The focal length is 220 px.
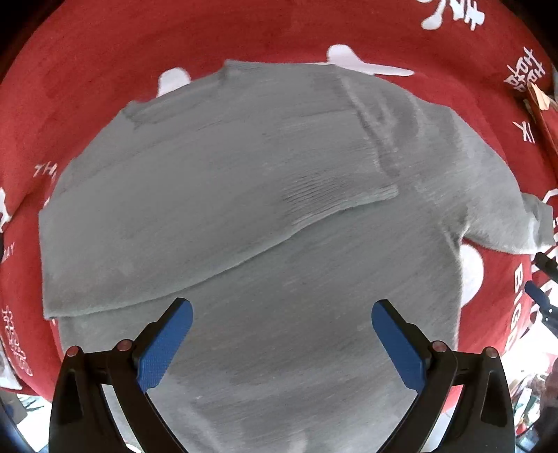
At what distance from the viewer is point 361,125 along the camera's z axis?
148 millimetres

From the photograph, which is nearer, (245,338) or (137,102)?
(245,338)

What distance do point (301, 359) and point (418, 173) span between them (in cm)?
16.1

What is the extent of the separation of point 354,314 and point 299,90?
17.9cm

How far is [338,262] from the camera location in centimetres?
12.7

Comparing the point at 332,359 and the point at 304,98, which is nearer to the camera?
the point at 332,359

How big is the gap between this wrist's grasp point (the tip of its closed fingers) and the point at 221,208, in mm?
62

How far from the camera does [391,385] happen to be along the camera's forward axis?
11.0 centimetres

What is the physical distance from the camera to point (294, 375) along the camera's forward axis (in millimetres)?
109

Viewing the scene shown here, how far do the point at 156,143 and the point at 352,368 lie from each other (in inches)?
8.86

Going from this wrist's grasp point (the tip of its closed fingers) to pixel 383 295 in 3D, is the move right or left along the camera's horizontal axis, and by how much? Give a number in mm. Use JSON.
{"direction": "right", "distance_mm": 67}

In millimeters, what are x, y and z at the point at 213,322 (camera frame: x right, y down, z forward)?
(-39, 53, 115)

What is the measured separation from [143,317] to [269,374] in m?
0.090

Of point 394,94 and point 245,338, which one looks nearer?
point 245,338

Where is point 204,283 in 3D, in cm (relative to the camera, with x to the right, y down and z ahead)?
(-4.5, 3.1, 12.2)

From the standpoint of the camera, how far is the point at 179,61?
14.6 centimetres

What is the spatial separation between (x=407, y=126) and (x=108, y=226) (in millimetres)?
267

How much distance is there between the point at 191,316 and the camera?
0.103 metres

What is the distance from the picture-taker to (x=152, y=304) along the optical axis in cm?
11.7

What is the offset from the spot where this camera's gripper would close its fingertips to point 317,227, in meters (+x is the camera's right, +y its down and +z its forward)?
(0.024, -0.038, 0.001)

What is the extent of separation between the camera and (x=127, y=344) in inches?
2.40

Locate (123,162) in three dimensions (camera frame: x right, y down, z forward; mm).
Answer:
(-137, -62, 145)

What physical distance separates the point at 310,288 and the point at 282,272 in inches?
0.76

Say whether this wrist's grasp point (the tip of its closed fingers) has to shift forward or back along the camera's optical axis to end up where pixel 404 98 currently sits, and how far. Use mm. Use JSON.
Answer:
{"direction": "forward", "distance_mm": 29}

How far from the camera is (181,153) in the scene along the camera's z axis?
0.144 meters
